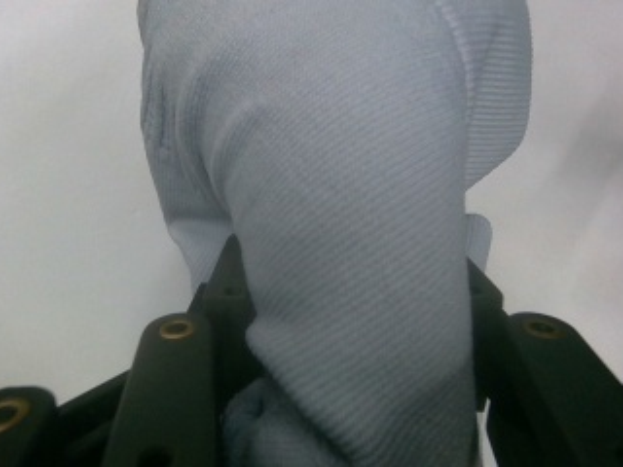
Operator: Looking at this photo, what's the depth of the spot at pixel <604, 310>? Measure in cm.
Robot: 30.7 cm.
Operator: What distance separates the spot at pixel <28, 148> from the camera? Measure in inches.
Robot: 9.7 in.
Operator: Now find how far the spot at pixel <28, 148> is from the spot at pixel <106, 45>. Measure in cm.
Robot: 8.9 cm.
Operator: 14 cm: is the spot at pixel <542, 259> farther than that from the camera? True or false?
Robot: True.
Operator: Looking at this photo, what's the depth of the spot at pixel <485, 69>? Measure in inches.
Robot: 3.5 in.
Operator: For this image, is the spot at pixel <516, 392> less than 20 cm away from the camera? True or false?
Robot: True.
